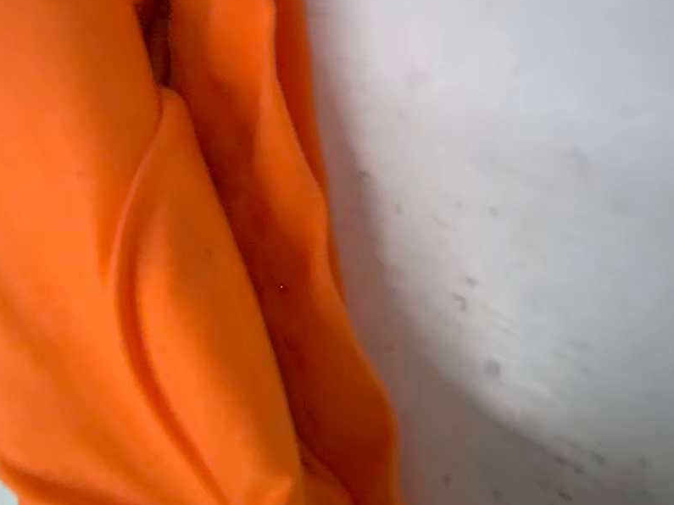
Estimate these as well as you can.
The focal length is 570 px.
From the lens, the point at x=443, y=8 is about 3.4 inches away.
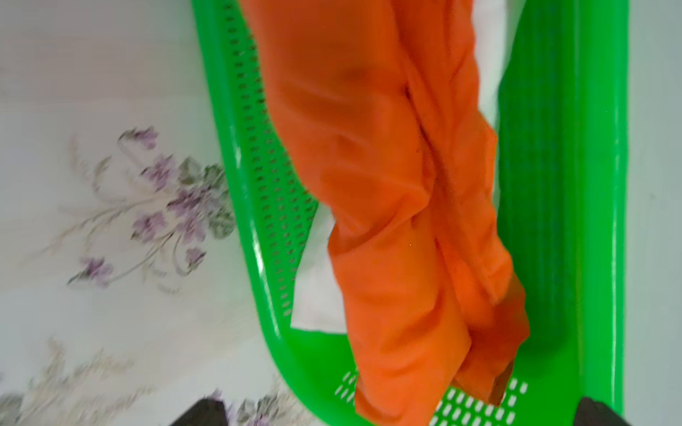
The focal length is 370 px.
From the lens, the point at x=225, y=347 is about 13.5 inches away.
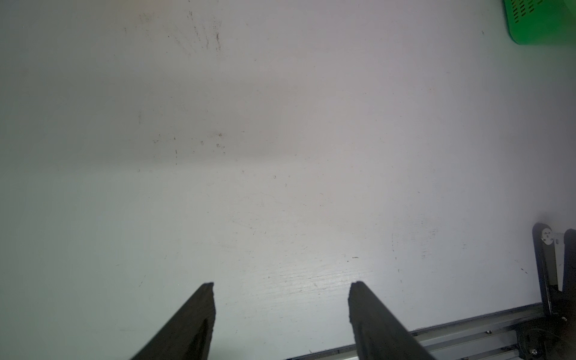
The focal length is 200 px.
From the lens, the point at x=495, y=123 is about 15.0 inches away.
